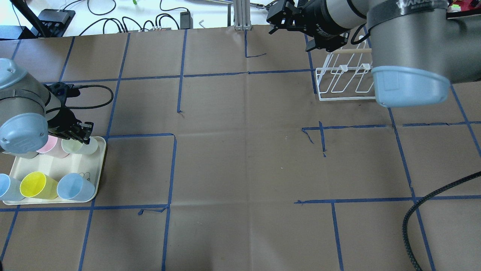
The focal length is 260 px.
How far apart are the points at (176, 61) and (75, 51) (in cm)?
43.9
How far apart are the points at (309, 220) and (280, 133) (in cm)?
28.5
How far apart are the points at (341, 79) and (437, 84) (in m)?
0.697
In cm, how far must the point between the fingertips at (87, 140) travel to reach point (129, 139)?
12.8
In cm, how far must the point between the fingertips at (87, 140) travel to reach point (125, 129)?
12.8
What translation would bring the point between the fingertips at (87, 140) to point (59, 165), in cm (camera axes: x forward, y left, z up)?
5.3, 12.4, -8.1
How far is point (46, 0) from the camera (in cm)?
133.3
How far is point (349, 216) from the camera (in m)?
0.753
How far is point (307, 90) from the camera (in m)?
0.939
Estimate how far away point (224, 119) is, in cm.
90.6
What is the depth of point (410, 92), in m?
0.286
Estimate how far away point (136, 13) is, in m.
1.256
